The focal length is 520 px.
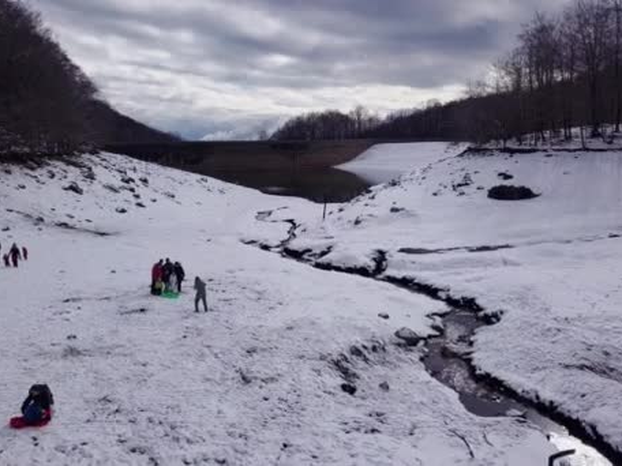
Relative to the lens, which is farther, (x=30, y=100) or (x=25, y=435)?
(x=30, y=100)

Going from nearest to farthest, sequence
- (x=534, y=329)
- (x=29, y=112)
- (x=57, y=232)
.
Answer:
(x=534, y=329)
(x=57, y=232)
(x=29, y=112)

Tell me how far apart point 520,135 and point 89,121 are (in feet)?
157

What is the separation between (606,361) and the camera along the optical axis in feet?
49.2

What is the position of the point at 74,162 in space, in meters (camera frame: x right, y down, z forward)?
(-23.01, -6.83, 49.16)

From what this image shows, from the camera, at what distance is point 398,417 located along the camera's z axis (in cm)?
1214

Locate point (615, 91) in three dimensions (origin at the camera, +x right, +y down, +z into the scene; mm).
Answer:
(25549, -11866, 45271)

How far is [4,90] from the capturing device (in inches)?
1976

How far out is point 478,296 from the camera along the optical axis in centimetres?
2206

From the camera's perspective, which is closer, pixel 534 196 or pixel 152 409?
pixel 152 409

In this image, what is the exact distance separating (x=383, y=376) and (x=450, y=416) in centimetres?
235

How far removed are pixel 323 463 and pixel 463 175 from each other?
3768 cm

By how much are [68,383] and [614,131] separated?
4543 centimetres

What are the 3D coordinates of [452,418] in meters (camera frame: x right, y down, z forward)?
(3.28, 4.35, 12.34)

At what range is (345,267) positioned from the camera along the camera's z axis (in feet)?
92.6

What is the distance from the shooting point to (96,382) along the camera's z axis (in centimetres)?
1208

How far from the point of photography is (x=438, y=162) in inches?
2077

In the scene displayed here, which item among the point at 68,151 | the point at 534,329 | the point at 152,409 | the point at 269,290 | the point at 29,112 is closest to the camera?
the point at 152,409

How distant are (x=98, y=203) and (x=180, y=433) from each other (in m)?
32.8

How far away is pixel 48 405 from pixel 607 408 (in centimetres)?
1268

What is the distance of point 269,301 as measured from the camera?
19.5 meters

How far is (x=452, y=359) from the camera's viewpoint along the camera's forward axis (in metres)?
16.5

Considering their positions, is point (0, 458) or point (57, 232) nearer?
point (0, 458)
